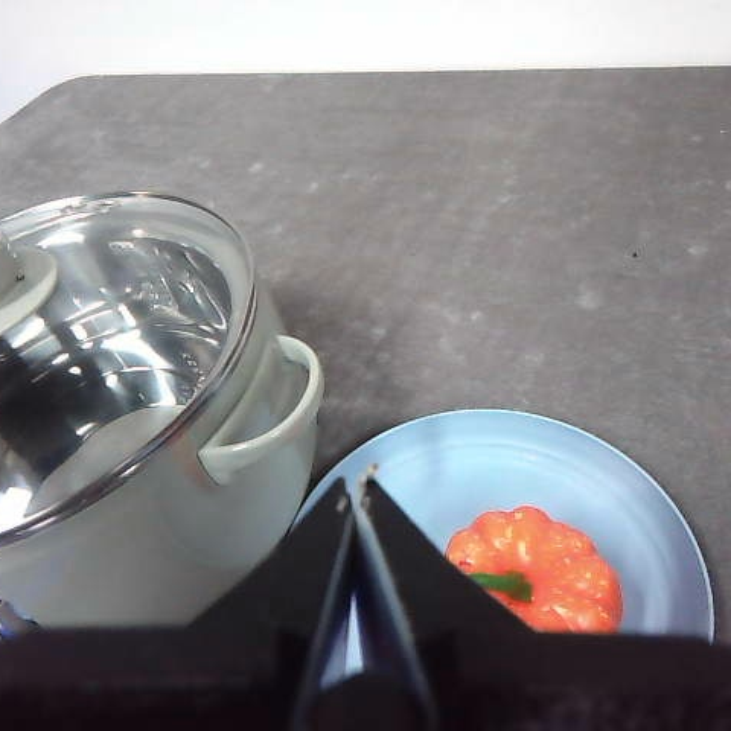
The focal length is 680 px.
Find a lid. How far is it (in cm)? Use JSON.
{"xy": [43, 343], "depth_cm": 41.1}
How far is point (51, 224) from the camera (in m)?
0.394
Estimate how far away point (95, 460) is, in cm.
42.9
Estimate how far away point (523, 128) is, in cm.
62.9
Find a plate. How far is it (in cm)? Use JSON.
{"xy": [453, 465], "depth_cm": 38.9}
